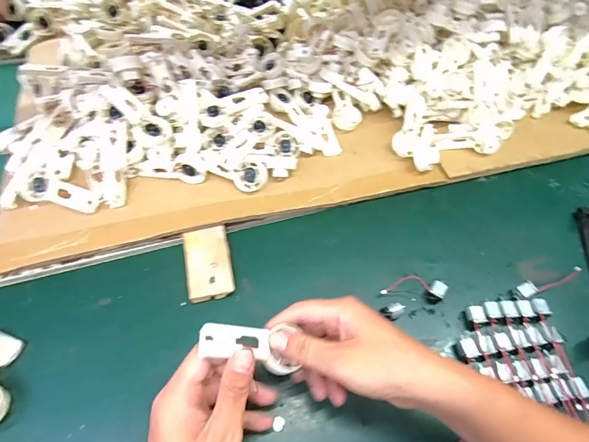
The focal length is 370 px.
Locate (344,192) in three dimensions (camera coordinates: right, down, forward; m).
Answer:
(0.069, -0.039, 0.501)

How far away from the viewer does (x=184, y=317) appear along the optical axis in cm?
41.4

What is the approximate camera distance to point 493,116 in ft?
1.710

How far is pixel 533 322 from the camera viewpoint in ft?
1.365

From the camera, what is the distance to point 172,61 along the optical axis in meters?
0.546

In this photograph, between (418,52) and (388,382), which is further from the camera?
(418,52)

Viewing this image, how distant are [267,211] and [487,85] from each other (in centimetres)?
36.3

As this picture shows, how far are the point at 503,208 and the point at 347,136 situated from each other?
9.62 inches

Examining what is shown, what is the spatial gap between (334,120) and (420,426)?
410 mm

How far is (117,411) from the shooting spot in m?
0.364

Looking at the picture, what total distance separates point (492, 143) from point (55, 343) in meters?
0.592

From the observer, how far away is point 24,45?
66.4 cm

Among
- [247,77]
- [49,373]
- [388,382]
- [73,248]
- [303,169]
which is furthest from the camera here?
[247,77]

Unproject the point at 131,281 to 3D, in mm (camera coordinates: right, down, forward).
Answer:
(-189, 70, 443)

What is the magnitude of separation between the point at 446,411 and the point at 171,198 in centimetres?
37.8

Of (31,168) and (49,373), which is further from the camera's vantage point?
(31,168)

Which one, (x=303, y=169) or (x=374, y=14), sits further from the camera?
(x=374, y=14)

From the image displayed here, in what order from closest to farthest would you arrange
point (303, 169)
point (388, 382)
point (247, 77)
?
point (388, 382)
point (303, 169)
point (247, 77)

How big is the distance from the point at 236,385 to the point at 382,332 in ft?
0.387

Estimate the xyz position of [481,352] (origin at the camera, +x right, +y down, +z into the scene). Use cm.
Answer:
(20.1, 14.1, 39.0)

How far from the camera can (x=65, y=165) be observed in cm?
49.0

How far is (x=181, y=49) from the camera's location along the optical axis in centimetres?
55.8

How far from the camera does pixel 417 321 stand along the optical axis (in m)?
0.420
